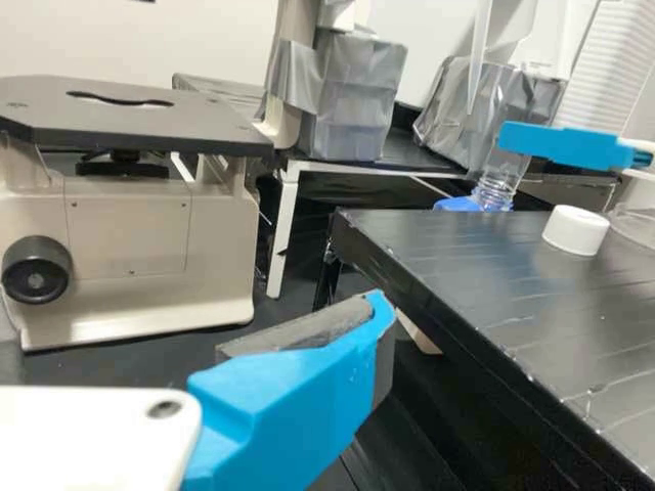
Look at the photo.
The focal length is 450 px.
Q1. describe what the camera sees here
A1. A blue and white gripper finger with a grey pad is in front of a black table with a white cap on it, with a beige machine with a dark top on the left and grey-wrapped objects behind.

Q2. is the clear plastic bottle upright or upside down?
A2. It's upside down, with its neck pointing downward.

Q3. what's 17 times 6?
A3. 17 times 6 is 102.

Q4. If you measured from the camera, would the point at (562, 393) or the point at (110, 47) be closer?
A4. The point at (562, 393)

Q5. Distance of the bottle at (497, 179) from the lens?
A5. 42.2 cm

